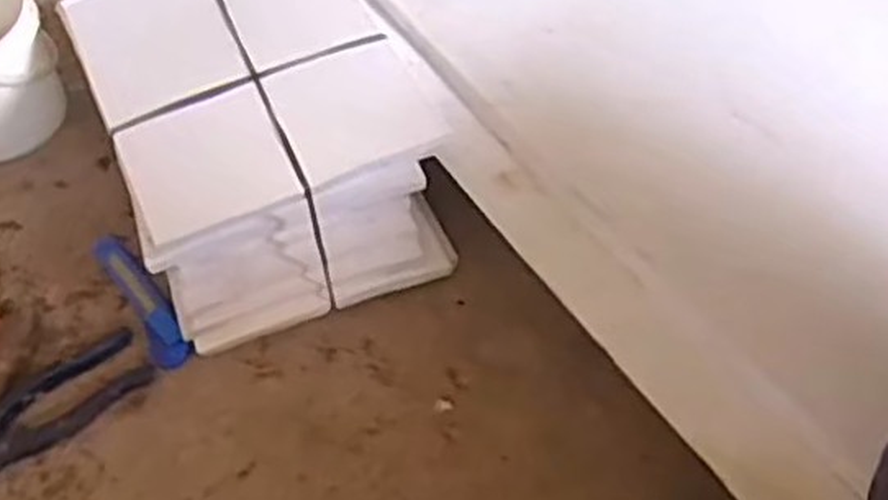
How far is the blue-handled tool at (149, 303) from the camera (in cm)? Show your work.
Edges: (108, 236), (180, 366)
Actual size across the line of sight ≈ 11.8 cm
Size in pixels = √((180 − 108)² + (366 − 236)²) = 149 px
Focal length ≈ 930 px
Distance = focal length × actual size ÷ size in pixels = 930 × 11.8 ÷ 149 = 73.7 cm
